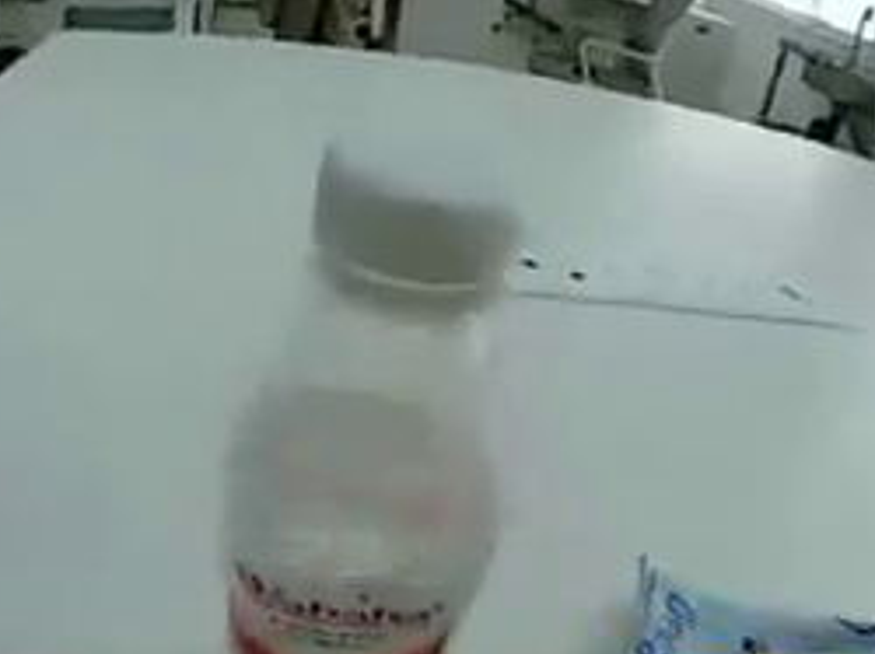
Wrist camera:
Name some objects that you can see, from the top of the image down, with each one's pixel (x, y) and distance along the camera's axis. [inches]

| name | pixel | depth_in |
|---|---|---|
| white office chair | [698, 50] | 120.6 |
| white ruler | [677, 288] | 19.3 |

